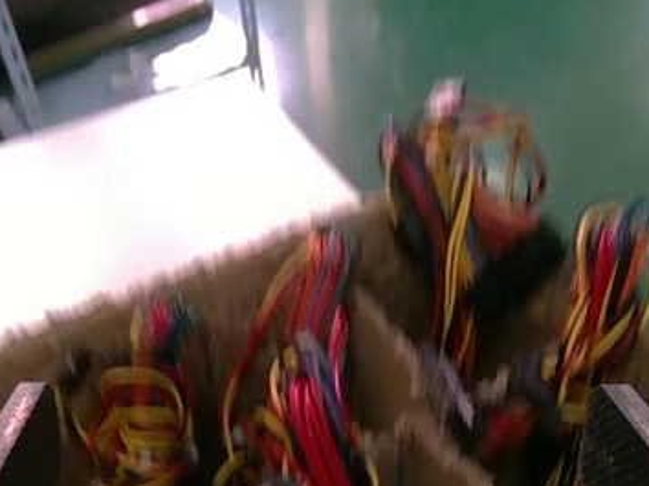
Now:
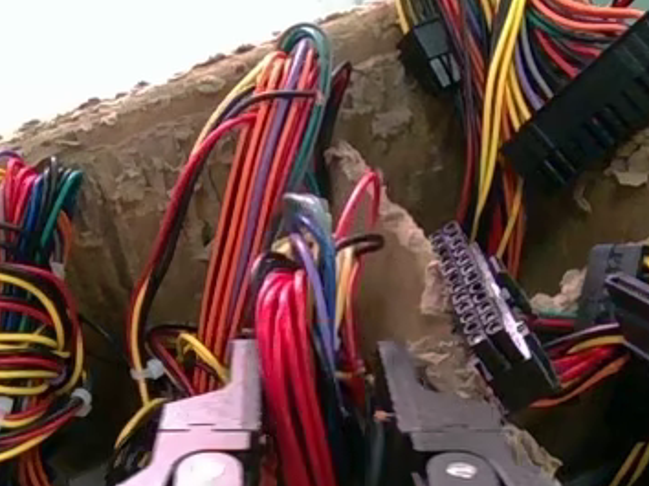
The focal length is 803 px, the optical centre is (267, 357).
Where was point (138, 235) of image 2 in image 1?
[222, 345]
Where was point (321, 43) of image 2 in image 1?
[345, 232]
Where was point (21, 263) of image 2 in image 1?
[161, 366]
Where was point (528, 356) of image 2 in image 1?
[472, 420]
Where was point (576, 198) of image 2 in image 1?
[505, 324]
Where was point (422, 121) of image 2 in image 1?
[406, 273]
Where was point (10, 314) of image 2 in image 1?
[152, 398]
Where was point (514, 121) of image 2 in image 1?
[464, 278]
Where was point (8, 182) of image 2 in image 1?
[155, 317]
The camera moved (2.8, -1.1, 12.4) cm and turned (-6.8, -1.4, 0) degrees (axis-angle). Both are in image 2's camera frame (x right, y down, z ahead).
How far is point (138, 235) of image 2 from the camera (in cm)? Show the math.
In image 1: (222, 345)
Lens distortion: small
Without the rotation = (222, 345) rotated by (6.8, 1.4, 0) degrees = (241, 249)
Shift in x = 241 - 138 = 103 px
Pixels from centre = 241 - 267 = -26 px
Depth = (focal length * move right - pixels from centre * move ahead) / shift = (803 * 2.8 - (-26) * 12.4) / 103 = (2248.4 - (-322.4)) / 103 = 2570.8 / 103 = 25.0 cm
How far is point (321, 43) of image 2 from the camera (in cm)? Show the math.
In image 1: (345, 232)
Lens distortion: small
Without the rotation = (345, 232) rotated by (6.8, 1.4, 0) degrees = (367, 132)
Shift in y = 132 - 43 = 89 px
Pixels from centre = 132 - 357 = -225 px
Depth = (focal length * move down - pixels from centre * move ahead) / shift = (803 * (-1.1) - (-225) * 12.4) / 89 = (-883.3 - (-2790)) / 89 = 1906.7 / 89 = 21.4 cm
